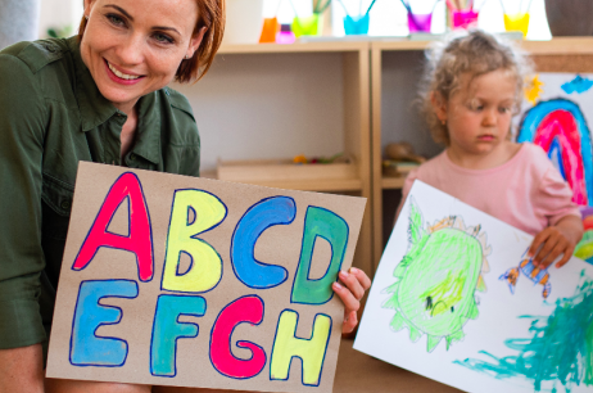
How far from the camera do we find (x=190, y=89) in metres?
2.22

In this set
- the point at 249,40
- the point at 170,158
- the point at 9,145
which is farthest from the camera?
the point at 249,40

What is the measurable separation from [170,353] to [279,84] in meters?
1.28

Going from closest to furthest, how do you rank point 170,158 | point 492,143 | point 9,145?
point 9,145
point 170,158
point 492,143

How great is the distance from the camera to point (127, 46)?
105 cm

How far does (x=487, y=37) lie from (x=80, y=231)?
1.05 m

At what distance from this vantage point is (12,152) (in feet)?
3.30

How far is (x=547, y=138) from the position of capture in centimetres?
188

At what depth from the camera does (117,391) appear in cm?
108

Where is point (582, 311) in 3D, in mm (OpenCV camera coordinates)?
(542, 218, 1405)

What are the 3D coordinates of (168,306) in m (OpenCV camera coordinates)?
(-0.19, 0.16, 1.09)

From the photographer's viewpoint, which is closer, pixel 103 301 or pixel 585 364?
pixel 103 301

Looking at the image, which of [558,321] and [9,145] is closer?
[9,145]

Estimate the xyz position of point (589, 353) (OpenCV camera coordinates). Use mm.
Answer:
(549, 295, 1385)

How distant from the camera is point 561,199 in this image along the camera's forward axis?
1606 mm

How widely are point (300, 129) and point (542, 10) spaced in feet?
3.21

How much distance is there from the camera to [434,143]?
7.31 ft

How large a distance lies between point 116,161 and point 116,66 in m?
0.17

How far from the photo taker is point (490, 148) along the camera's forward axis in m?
1.63

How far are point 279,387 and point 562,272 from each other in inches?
24.6

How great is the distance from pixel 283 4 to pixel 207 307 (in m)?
1.70

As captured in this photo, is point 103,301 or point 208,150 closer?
point 103,301

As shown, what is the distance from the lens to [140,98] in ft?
4.07
